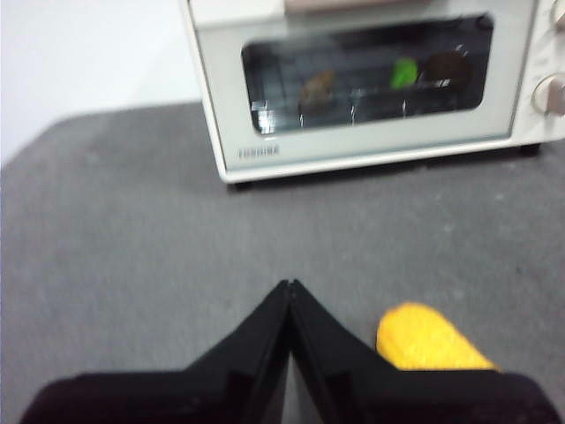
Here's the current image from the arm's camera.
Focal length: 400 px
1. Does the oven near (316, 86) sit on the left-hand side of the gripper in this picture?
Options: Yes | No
No
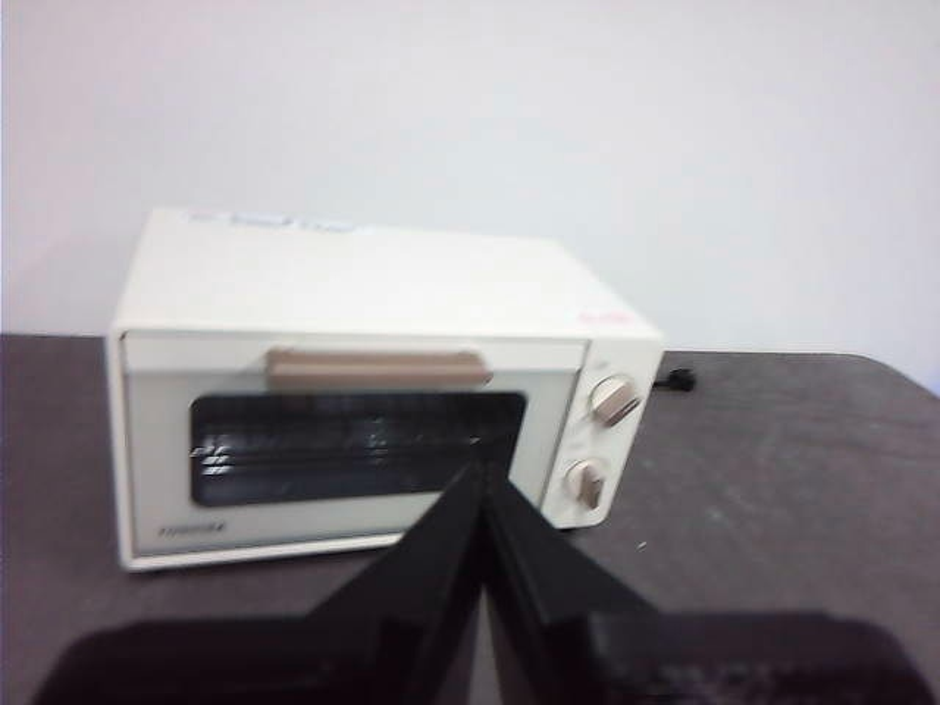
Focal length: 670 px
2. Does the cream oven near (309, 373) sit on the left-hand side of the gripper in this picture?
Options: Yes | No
Yes
